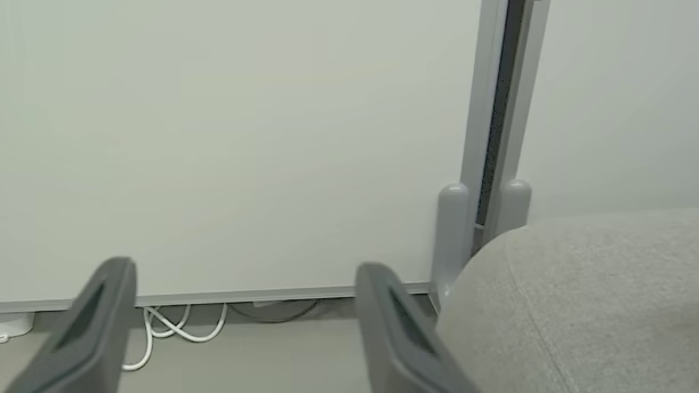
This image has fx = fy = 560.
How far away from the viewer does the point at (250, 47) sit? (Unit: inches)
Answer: 26.5 inches
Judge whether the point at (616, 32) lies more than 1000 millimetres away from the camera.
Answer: Nope
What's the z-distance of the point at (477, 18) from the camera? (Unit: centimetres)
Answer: 69.7 centimetres
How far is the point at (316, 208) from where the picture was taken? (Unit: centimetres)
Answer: 78.6 centimetres
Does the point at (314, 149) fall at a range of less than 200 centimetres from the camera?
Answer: Yep
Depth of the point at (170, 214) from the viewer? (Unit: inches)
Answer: 29.9 inches
